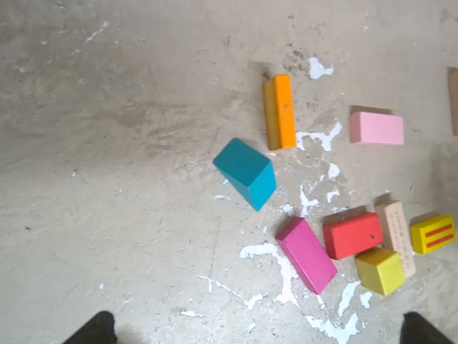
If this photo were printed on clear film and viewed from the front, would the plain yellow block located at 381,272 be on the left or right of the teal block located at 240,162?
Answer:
right
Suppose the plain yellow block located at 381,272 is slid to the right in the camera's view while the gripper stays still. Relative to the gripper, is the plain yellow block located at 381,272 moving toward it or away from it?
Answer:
away from it
